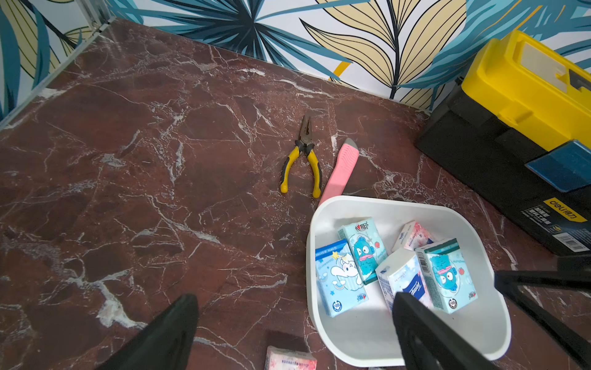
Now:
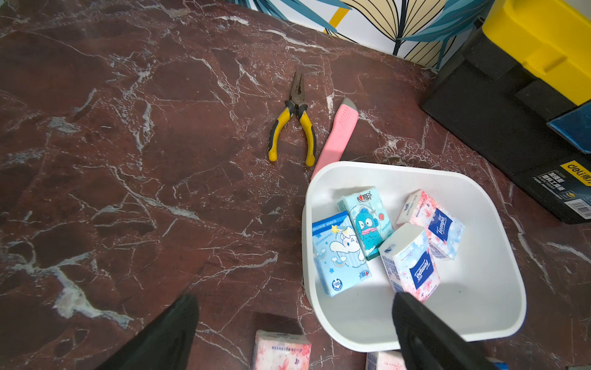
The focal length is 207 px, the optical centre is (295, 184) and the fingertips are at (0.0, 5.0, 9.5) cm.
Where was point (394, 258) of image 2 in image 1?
[389, 278]
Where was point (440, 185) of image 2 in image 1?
[431, 217]
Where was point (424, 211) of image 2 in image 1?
[416, 241]
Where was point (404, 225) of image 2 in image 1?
[398, 250]
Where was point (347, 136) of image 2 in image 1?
[349, 172]
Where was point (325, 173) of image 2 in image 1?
[327, 205]
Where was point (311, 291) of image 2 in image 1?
[314, 311]
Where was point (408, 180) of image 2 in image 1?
[402, 213]
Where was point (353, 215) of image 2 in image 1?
[352, 243]
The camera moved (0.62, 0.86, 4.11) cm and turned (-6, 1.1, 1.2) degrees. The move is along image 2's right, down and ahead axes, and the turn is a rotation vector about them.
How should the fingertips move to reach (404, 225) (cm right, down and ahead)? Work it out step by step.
In image 1: (398, 250)
Lens distortion: small, but non-square pixels can throw off triangulation
Estimated depth ≈ 24.7 cm
Right of the camera ≈ 13.1 cm
Down from the camera ≈ 4.7 cm
From the fingertips = (right, down, depth) - fingertips = (13.1, 4.7, 24.7) - (0.0, 5.0, 9.5) = (13.1, -0.3, 15.2) cm
Between the fingers? no
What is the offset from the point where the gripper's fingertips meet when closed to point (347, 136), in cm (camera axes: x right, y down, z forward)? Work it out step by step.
In image 1: (349, 172)
Lens distortion: small, but non-square pixels can throw off triangulation
Estimated depth ≈ 31.0 cm
Right of the camera ≈ 7.8 cm
Down from the camera ≈ -6.6 cm
From the fingertips = (right, down, depth) - fingertips = (7.8, -6.6, 31.0) - (0.0, 5.0, 9.5) = (7.8, -11.6, 21.5) cm
Between the fingers? no
